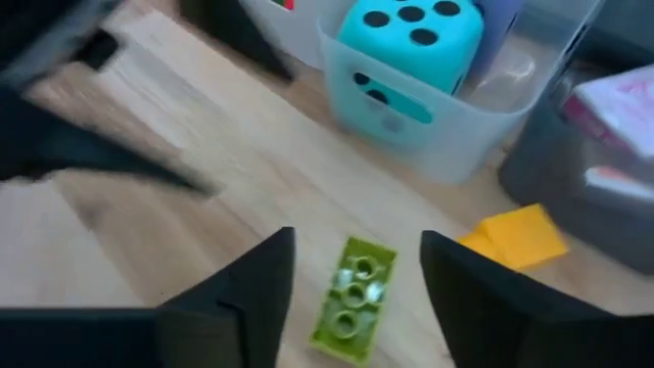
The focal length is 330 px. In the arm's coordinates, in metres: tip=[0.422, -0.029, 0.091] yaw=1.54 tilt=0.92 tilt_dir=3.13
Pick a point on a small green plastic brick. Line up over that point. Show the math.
Small green plastic brick: at (354, 297)
Spot straight below the gripper: (352, 302)
Error right in the image ~ 0.001 m
Error up in the image ~ 0.003 m
Image right, in the arm's axes = (cos(yaw), sin(yaw)) = (cos(1.54), sin(1.54)) = (0.031, 1.000)
Image up, in the arm's axes = (-sin(yaw), cos(yaw)) = (-1.000, 0.031)
Move = error right * image right + error up * image up = 0.001 * (0.031, 1.000) + 0.003 * (-1.000, 0.031) = (-0.003, 0.001) m
New position = tip + move = (0.422, -0.029) + (-0.003, 0.001) = (0.419, -0.028) m
Distance to move = sqrt((-0.003)**2 + 0.001**2) = 0.003 m
Lined up already (within 0.02 m)? 0.003 < 0.02, so yes
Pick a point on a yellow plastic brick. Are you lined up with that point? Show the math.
Yellow plastic brick: at (515, 237)
Spot straight below the gripper: (352, 302)
Error right in the image ~ 0.094 m
Error up in the image ~ 0.035 m
Image right, in the arm's axes = (cos(yaw), sin(yaw)) = (cos(1.54), sin(1.54)) = (0.031, 1.000)
Image up, in the arm's axes = (-sin(yaw), cos(yaw)) = (-1.000, 0.031)
Move = error right * image right + error up * image up = 0.094 * (0.031, 1.000) + 0.035 * (-1.000, 0.031) = (-0.032, 0.095) m
New position = tip + move = (0.422, -0.029) + (-0.032, 0.095) = (0.390, 0.066) m
Distance to move = sqrt((-0.032)**2 + 0.095**2) = 0.100 m
Lined up (within 0.02 m)? 0.100 >= 0.02, so no
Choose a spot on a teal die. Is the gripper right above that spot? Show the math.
Teal die: at (411, 41)
Spot straight below the gripper: (352, 302)
Error right in the image ~ 0.037 m
Error up in the image ~ 0.134 m
Image right, in the arm's axes = (cos(yaw), sin(yaw)) = (cos(1.54), sin(1.54)) = (0.031, 1.000)
Image up, in the arm's axes = (-sin(yaw), cos(yaw)) = (-1.000, 0.031)
Move = error right * image right + error up * image up = 0.037 * (0.031, 1.000) + 0.134 * (-1.000, 0.031) = (-0.133, 0.041) m
New position = tip + move = (0.422, -0.029) + (-0.133, 0.041) = (0.289, 0.012) m
Distance to move = sqrt((-0.133)**2 + 0.041**2) = 0.139 m
Lined up (within 0.02 m)? 0.139 >= 0.02, so no
